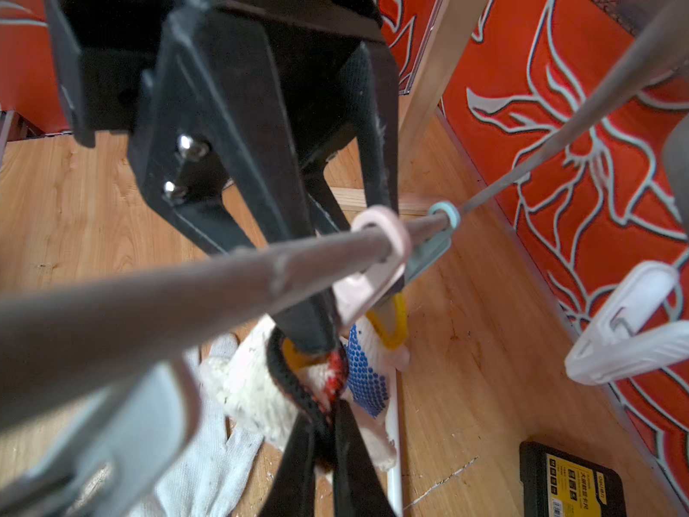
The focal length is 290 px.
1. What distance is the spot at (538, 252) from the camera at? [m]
0.454 metres
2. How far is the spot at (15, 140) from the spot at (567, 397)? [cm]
84.8 centimetres
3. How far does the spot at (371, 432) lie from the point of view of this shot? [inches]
3.1 inches
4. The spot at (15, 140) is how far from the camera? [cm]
41.2 centimetres
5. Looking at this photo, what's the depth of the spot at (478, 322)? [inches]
15.4 inches
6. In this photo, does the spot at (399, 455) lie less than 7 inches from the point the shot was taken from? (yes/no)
no
